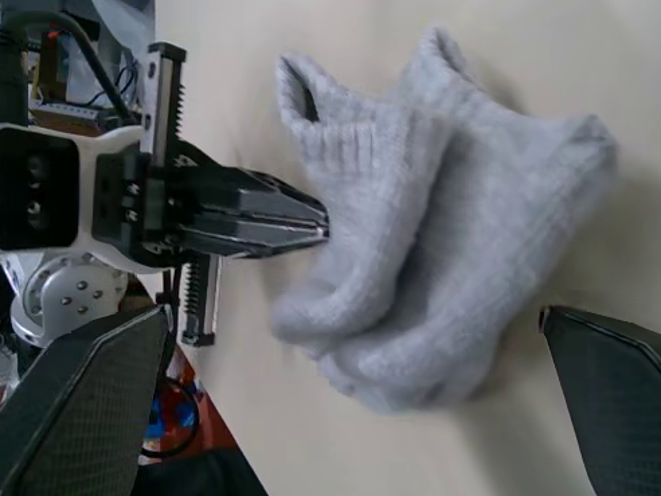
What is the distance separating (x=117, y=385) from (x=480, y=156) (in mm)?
87

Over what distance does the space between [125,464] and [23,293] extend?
26.9 cm

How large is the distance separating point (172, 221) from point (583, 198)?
6.23 inches

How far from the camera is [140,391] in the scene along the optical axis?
8.7 cm

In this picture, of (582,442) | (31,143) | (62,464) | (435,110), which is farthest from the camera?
(31,143)

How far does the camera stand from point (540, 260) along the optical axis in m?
0.10

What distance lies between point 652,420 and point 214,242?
169 millimetres

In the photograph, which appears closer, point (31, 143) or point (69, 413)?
point (69, 413)

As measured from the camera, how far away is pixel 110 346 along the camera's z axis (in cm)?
7.5

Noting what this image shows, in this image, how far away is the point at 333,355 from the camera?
15.5 centimetres

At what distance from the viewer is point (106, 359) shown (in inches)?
2.91

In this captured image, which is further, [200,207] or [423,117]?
[200,207]

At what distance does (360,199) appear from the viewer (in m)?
0.13

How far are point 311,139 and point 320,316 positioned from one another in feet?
0.16

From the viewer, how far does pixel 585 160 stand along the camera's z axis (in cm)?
9.9

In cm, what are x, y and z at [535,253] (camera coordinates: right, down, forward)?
(4.0, 0.1, 10.4)

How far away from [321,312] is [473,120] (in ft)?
0.20

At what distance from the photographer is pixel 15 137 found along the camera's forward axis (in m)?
0.18

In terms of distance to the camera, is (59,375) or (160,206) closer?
(59,375)

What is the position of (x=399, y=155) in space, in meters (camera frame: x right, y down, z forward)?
(0.016, -0.021, 0.120)

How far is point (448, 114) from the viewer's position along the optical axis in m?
0.13

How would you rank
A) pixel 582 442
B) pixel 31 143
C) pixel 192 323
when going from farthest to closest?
pixel 192 323 → pixel 31 143 → pixel 582 442

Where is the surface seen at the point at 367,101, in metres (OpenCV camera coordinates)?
(0.009, -0.037, 0.133)
